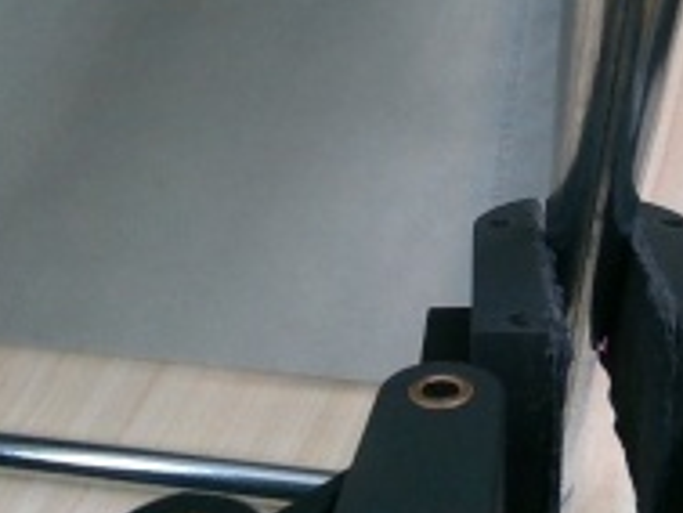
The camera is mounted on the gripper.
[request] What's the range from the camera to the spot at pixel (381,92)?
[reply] Roughly 10.8 inches
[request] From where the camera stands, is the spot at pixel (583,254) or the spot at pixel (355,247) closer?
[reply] The spot at pixel (583,254)
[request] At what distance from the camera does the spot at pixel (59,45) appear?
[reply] Roughly 12.1 inches
